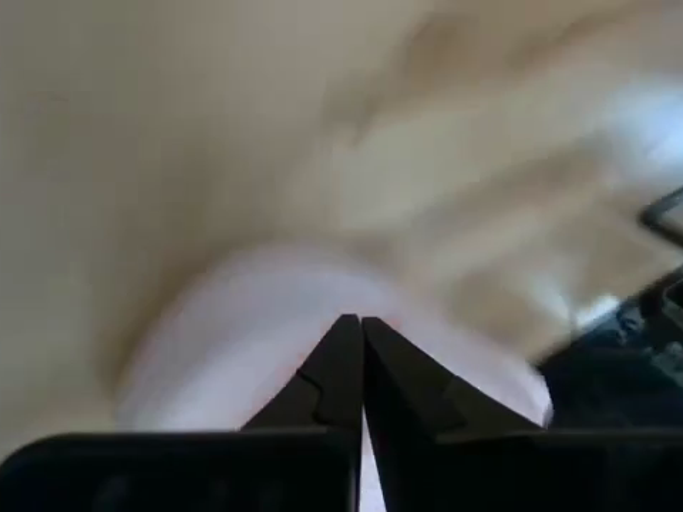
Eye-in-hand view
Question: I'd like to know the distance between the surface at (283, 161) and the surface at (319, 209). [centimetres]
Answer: 2 centimetres

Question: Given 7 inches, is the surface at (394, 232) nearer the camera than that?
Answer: yes

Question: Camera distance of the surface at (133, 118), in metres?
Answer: 0.09 metres

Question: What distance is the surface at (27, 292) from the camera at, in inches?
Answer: 4 inches

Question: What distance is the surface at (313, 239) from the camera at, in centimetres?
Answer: 13 centimetres

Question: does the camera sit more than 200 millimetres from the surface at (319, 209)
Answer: no

